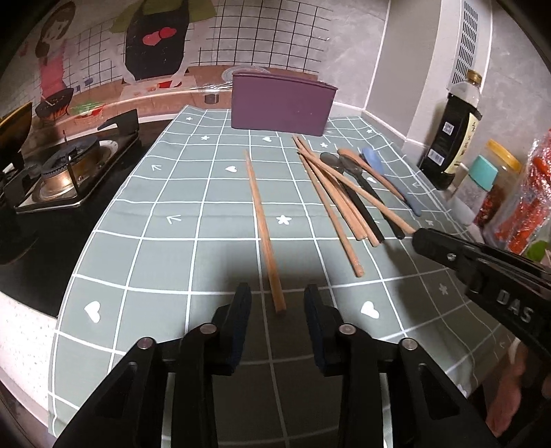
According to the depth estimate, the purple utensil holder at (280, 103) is 32.2 centimetres from the camera.
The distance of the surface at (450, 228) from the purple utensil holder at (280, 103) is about 34.0 centimetres.
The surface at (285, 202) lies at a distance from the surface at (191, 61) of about 43.1 centimetres.
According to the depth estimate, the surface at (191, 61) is 33.4 centimetres from the camera.
